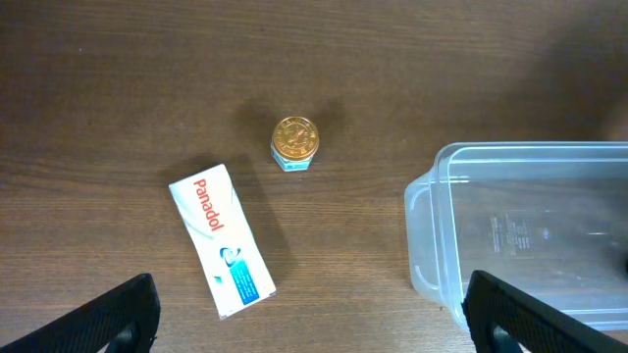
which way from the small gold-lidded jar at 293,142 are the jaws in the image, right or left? Right.
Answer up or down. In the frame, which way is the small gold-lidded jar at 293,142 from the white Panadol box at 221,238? Up.
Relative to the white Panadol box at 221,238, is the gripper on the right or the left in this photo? Right.
